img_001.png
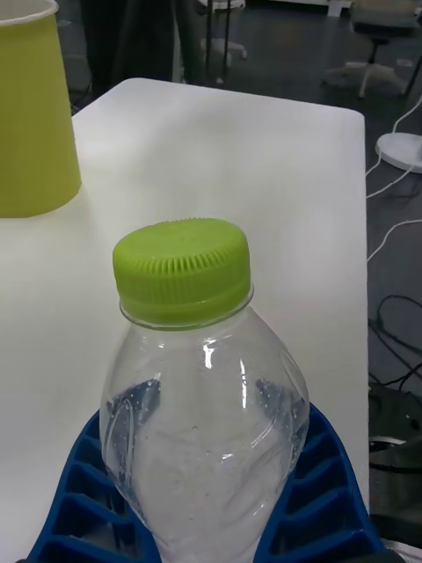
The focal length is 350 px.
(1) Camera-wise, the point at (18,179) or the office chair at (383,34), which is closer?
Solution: point at (18,179)
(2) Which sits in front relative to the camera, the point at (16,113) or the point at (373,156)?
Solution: point at (16,113)
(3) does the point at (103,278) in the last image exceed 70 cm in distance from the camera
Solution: No.
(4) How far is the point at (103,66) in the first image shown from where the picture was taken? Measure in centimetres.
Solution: 160.8
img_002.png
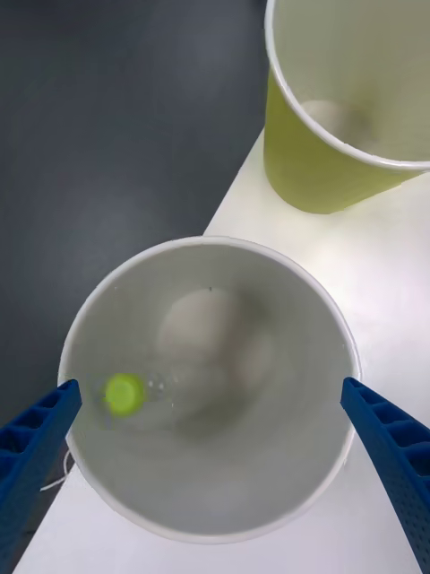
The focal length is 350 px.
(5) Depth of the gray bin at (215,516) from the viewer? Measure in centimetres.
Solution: 25.3
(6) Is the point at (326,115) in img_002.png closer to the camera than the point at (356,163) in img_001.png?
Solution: Yes.
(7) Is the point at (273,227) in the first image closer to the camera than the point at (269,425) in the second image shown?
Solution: No.
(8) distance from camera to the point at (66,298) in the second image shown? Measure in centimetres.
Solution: 50.2
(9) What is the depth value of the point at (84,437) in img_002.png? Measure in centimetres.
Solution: 24.8
